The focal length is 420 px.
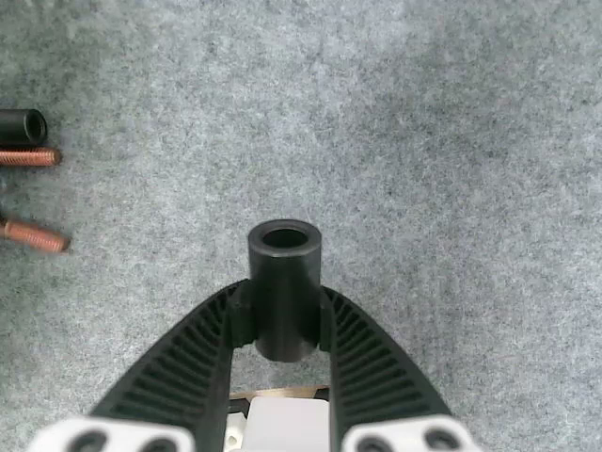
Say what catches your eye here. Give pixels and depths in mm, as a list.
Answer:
- black sleeve [284, 255]: 111 mm

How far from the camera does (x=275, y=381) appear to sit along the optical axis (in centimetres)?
24.3

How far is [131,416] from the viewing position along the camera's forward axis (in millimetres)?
78

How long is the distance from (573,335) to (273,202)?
7.30 inches

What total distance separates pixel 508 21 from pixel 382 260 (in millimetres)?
140

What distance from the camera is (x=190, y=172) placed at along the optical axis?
0.229 meters

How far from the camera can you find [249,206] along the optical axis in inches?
9.10

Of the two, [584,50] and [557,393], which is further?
[557,393]

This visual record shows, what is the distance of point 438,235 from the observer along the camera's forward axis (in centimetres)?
23.4

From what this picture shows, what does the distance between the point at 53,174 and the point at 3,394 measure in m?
0.131

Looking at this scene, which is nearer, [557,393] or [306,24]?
[306,24]

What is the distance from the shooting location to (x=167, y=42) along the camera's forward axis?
0.722 feet

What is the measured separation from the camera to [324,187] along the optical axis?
0.230 m

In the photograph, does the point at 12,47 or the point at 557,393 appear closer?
the point at 12,47

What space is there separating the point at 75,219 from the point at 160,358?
0.558 feet

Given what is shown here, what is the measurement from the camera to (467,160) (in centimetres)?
22.9

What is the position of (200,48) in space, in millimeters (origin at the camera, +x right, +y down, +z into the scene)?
(-56, -92, 221)

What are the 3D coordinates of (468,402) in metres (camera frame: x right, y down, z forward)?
(0.092, 0.102, 0.246)
